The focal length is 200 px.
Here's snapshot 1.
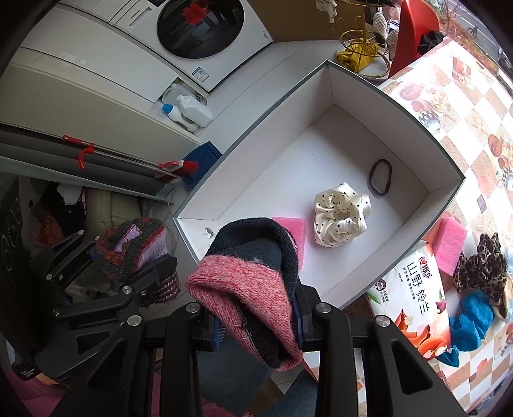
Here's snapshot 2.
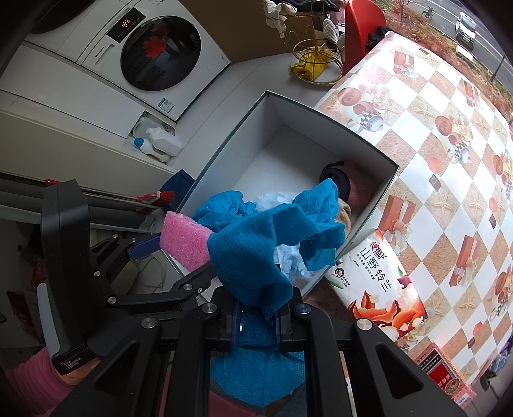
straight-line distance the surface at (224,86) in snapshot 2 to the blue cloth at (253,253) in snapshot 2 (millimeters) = 1373
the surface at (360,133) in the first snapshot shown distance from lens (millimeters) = 239
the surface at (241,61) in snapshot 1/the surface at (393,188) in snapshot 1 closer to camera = surface at (393,188) in snapshot 1
